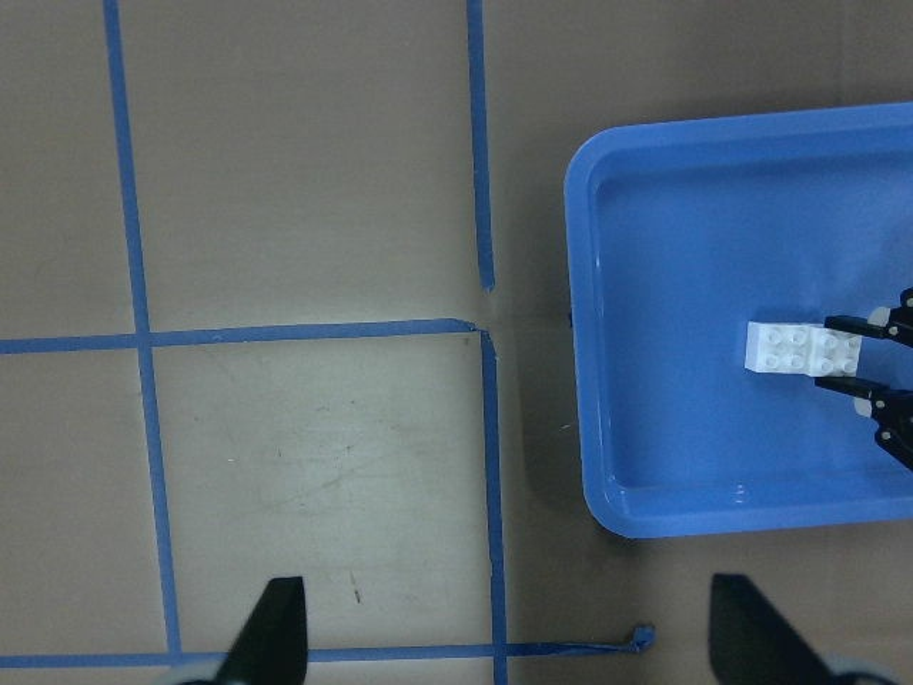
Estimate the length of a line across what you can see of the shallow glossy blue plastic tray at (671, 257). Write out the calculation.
True size ≈ 26.7 cm
Edges: (735, 117), (763, 530)
Apparent size = √((763 - 735)² + (530 - 117)²) = 414 px
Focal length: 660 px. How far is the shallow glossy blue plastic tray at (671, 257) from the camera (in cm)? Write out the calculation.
Distance from the camera = focal length · true size / apparent size = 660 · 26.7 / 414 = 42.6 cm
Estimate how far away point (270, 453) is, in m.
0.47
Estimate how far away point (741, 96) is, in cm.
43.4
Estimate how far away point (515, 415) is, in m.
0.46
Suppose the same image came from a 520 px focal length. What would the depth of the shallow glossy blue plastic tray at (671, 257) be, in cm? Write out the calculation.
Distance from the camera = focal length · true size / apparent size = 520 · 26.7 / 414 = 33.5 cm
